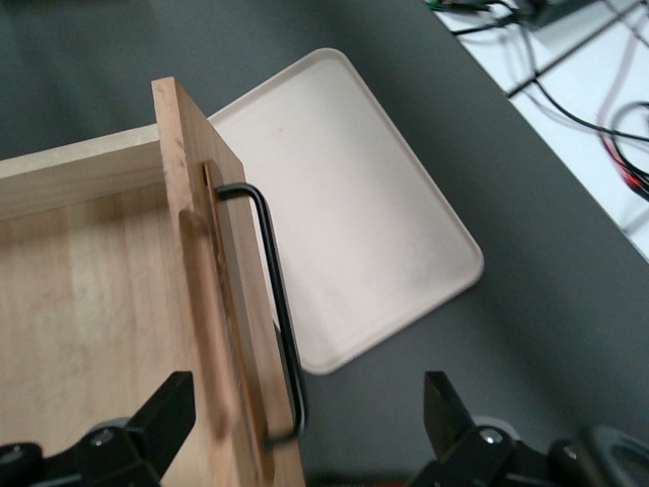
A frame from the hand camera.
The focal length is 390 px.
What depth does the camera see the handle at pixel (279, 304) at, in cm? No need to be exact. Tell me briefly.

Looks like 22 cm.

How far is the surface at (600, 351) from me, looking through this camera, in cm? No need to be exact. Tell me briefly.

46 cm.

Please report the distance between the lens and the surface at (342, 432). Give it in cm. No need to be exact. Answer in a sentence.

I'd say 47 cm.

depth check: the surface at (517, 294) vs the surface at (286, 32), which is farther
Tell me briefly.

The surface at (286, 32).

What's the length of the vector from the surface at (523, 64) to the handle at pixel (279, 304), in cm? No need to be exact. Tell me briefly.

49 cm or so.

